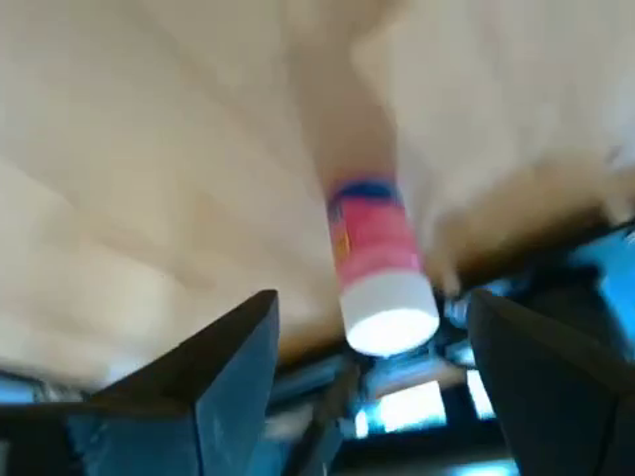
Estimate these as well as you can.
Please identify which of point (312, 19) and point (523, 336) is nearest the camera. I'd say point (523, 336).
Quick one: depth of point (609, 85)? It's about 16.9 centimeters away.
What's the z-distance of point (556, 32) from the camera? About 15.0 centimeters.
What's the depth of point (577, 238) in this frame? It's about 24.2 centimeters away.
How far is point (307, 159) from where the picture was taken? 19.1 centimeters from the camera.
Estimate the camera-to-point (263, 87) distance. Approximately 16.1 centimeters.
